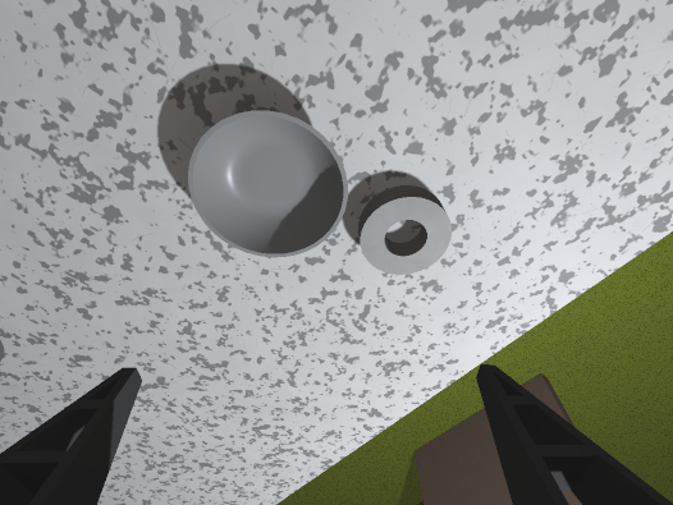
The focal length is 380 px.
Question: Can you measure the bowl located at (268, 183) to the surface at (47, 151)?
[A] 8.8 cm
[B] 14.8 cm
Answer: B

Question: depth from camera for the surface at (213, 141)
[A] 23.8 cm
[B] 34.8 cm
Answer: A

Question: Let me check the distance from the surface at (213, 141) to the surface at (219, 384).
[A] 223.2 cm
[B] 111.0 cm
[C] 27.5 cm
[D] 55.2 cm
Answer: C

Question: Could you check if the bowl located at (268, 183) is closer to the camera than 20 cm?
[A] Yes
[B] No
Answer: B

